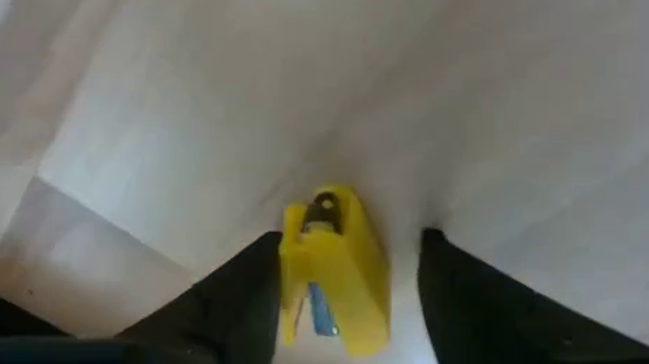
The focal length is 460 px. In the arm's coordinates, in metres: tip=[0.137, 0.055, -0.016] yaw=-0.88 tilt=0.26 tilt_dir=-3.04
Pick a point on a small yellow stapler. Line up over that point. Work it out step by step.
Small yellow stapler: at (333, 269)
Where the gripper would land: (348, 252)
Offset right in the image ~ -0.002 m
Offset up in the image ~ 0.010 m, ignoring height (the point only appears below the landing spot because of the viewpoint)
Image right, in the arm's axes = (cos(yaw), sin(yaw)) = (cos(-0.88), sin(-0.88)) = (0.637, -0.771)
Image up, in the arm's axes = (-sin(yaw), cos(yaw)) = (0.771, 0.637)
Move = offset right * image right + offset up * image up = -0.002 * (0.637, -0.771) + 0.010 * (0.771, 0.637) = (0.006, 0.008) m
Target = tip + move = (0.137, 0.055) + (0.006, 0.008) = (0.143, 0.063) m
Distance to move = sqrt(0.006**2 + 0.008**2) = 0.010 m
Already lined up (within 0.02 m)? 0.010 < 0.02, so yes
